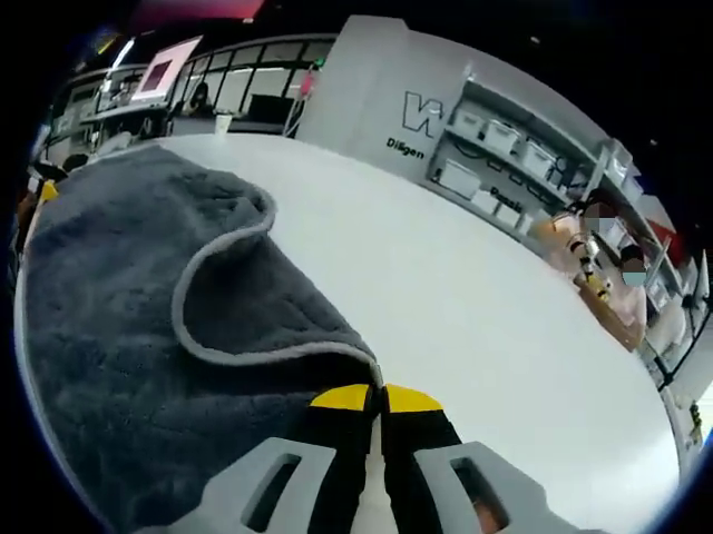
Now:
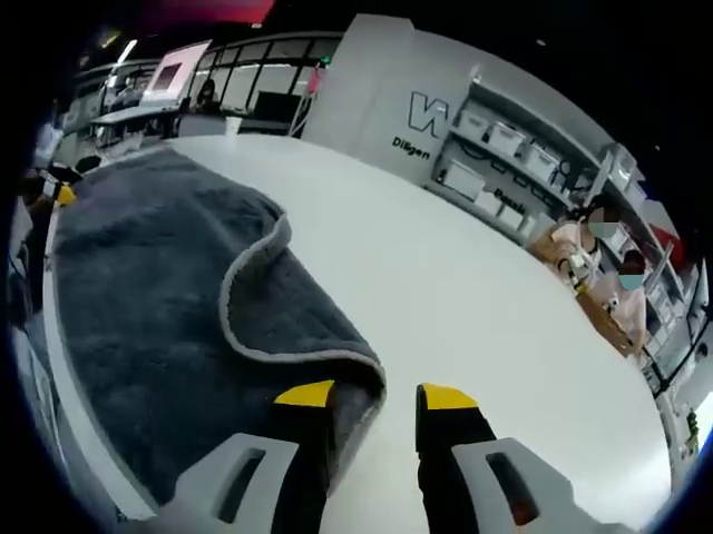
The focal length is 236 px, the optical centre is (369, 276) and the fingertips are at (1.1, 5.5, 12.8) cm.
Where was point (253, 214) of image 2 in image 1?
[226, 197]
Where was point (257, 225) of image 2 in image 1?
[230, 208]
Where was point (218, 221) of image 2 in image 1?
[189, 207]
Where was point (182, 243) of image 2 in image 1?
[148, 229]
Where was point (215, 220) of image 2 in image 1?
[185, 206]
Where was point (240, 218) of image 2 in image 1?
[212, 203]
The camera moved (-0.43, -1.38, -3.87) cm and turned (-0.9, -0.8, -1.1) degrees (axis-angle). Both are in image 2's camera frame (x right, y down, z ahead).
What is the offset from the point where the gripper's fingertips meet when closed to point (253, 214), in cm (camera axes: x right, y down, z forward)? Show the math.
Same point in image 1: (226, 197)
Lens distortion: too large to triangulate
Estimated depth ≈ 26.2 cm
Right of the camera ≈ -14.5 cm
Down from the camera ≈ -7.8 cm
From the fingertips = (right, down, depth) - fingertips = (-14.5, -7.8, 26.2) - (1.1, 5.5, 12.8) = (-15.6, -13.3, 13.4) cm
Would the fingertips close on that exact spot? no
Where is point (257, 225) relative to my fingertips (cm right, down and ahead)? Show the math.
Same point in image 1: (230, 208)
Lens distortion: too large to triangulate
Estimated depth ≈ 25.1 cm
Right of the camera ≈ -13.2 cm
Down from the camera ≈ -6.0 cm
From the fingertips = (right, down, depth) - fingertips = (-13.2, -6.0, 25.1) - (1.1, 5.5, 12.8) = (-14.3, -11.5, 12.3) cm
Would the fingertips close on that exact spot? no
